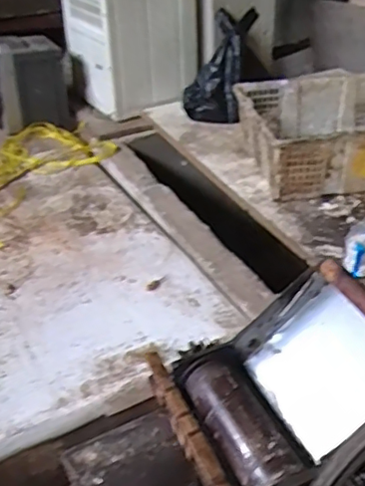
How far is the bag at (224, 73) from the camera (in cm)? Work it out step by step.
Endpoints: (229, 12), (207, 123)
True span ≈ 32.8 cm
Span in pixels = √((229 − 207)² + (123 − 12)²) = 113 px
Focal length ≈ 580 px
Depth = focal length × true span / span in pixels = 580 × 32.8 / 113 = 168.4 cm
